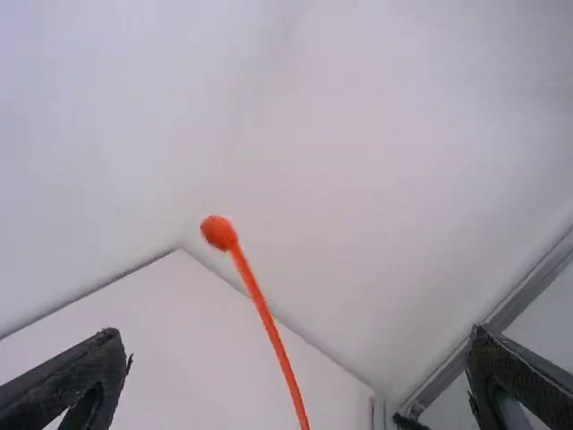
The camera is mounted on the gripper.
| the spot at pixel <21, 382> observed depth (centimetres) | 6 |
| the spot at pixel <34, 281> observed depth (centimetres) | 55 |
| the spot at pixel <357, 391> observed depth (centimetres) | 93 |
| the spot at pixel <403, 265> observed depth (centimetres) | 91 |
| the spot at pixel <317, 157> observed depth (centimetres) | 91 |
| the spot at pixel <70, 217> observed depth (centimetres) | 54 |
